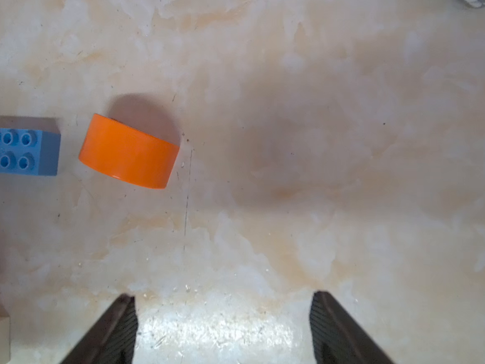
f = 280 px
Q: How much jaw opening does the orange cap located at [135, 157] require?
A: Probably around 32 mm.
Q: How long is it, the orange cap located at [135, 157]?
A: Around 61 mm long.
